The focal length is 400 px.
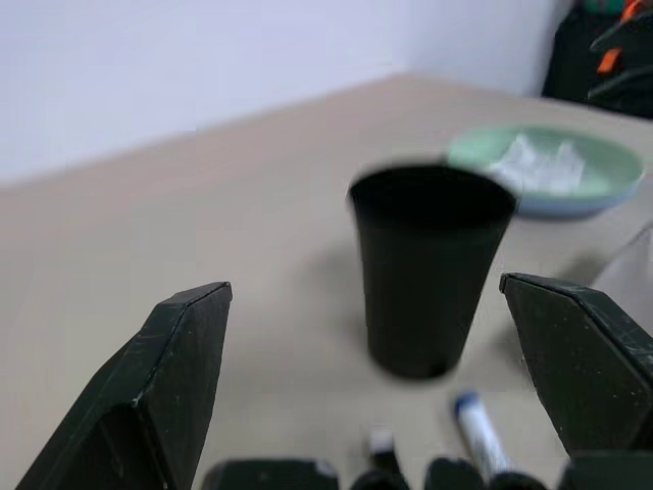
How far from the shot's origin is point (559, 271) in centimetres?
29.9

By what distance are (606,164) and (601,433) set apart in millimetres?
437

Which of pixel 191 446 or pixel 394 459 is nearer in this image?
pixel 191 446

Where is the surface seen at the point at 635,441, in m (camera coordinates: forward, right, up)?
(0.061, 0.048, -0.030)

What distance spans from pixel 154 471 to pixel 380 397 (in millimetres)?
172

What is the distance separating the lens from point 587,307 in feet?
0.242

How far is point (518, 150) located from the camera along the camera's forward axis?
1.492 ft

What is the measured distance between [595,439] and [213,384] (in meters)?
0.075

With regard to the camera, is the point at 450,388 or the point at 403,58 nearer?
the point at 450,388

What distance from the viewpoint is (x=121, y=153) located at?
0.541 metres

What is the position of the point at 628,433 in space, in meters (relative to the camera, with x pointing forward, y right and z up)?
(0.063, 0.048, -0.029)

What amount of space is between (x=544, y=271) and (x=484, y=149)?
0.677ft

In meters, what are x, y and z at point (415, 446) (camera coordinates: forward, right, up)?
(0.193, 0.043, -0.096)

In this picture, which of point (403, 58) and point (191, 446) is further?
point (403, 58)

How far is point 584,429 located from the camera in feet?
0.239

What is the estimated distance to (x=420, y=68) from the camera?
0.816 metres

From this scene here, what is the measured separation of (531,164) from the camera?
43.7cm

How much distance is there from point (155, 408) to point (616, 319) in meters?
0.080

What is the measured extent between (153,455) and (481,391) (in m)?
0.195

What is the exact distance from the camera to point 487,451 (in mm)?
179

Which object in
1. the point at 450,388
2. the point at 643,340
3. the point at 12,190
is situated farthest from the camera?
the point at 12,190

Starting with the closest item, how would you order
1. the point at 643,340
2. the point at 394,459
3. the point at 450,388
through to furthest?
the point at 643,340, the point at 394,459, the point at 450,388

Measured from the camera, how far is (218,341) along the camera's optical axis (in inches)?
3.75
